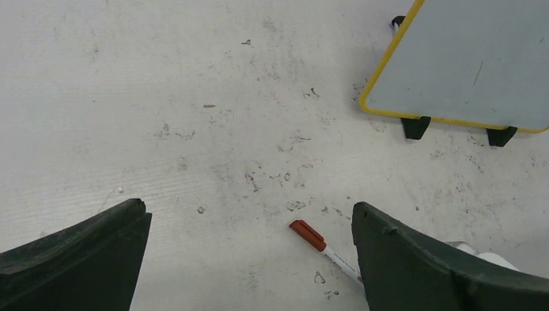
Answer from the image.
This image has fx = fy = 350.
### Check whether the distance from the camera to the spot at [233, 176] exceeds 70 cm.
No

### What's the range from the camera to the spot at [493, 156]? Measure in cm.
It's about 48.7 cm away.

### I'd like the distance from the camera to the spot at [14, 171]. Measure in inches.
Its depth is about 11.6 in.

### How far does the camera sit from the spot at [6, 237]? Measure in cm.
I'd say 28.1 cm.

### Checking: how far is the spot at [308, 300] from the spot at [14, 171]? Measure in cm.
It's about 30.3 cm.

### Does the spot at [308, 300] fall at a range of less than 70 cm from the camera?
Yes

